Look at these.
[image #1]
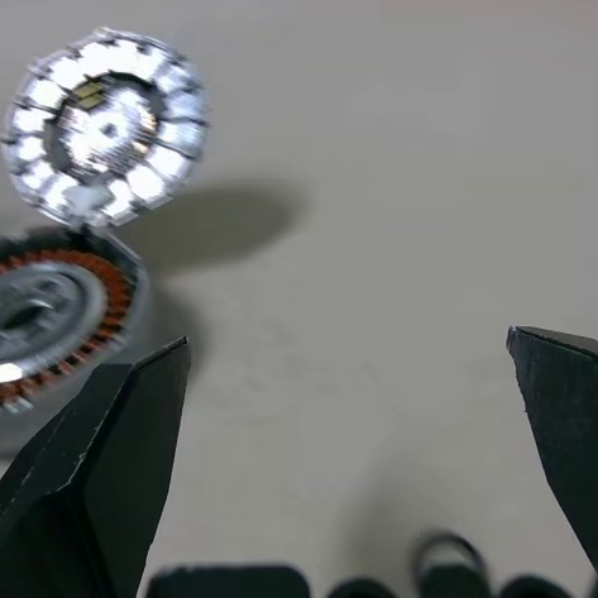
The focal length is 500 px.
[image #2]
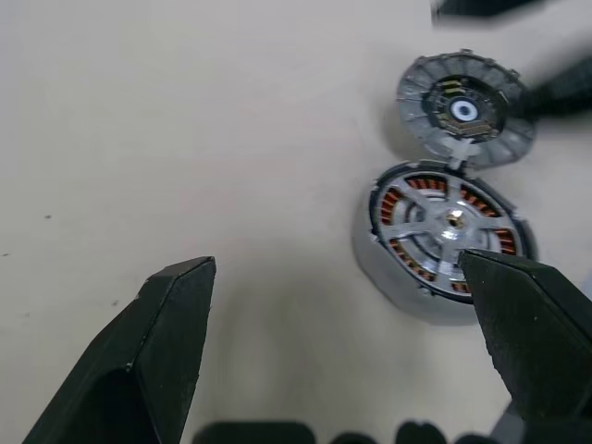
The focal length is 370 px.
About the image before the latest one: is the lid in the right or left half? left
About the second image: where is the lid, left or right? right
